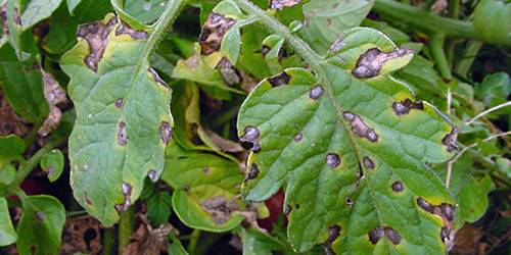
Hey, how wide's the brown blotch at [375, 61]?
0.008 metres
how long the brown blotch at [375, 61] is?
0.020 metres
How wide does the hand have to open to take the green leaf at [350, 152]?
0.065 metres
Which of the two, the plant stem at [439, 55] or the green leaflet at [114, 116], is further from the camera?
the plant stem
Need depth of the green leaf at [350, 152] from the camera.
0.376 metres
